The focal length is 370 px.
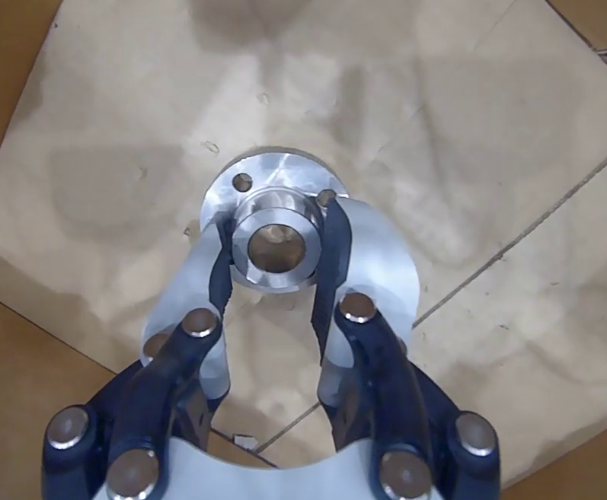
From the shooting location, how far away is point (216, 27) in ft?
0.37

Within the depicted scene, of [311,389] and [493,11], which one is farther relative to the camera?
[311,389]

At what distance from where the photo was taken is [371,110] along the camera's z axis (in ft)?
0.41

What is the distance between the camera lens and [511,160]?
13.3 centimetres

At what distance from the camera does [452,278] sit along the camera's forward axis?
15.5cm

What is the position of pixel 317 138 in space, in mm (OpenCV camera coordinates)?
(5, -39, 130)

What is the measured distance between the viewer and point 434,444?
72 millimetres

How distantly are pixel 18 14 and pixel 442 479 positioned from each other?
161mm

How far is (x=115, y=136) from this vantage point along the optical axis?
5.06 inches

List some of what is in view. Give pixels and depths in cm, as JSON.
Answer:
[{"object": "box floor", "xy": [340, 37], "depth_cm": 11.5}, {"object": "shiny metal flange", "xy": [273, 235], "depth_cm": 13.6}]

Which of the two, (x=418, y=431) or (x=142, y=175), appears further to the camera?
(x=142, y=175)

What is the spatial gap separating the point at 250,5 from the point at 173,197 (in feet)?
0.24

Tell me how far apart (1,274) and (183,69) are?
12.1 centimetres

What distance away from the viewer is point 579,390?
178 mm

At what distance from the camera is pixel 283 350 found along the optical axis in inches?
6.83

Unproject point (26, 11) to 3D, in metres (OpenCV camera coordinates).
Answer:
(-0.087, -0.074, 0.101)

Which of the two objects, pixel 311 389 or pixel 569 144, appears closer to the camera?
pixel 569 144

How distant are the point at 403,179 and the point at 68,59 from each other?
127 millimetres
